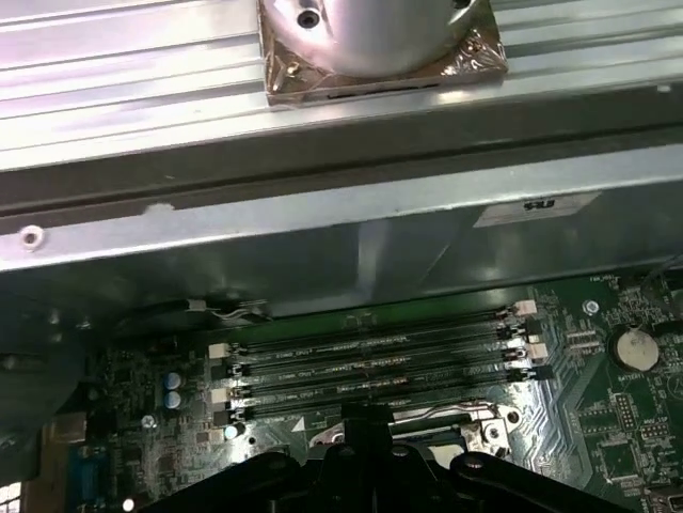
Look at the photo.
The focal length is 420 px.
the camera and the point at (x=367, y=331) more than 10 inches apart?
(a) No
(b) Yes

a

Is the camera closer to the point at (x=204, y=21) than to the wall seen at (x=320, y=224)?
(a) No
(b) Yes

a

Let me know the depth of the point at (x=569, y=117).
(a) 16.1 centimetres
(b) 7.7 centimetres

b

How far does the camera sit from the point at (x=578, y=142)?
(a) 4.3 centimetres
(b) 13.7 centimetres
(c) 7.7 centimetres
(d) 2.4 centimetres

c

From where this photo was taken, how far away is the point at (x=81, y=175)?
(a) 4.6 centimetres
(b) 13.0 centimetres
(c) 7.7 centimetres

c

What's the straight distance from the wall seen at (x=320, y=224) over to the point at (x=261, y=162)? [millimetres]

16 millimetres

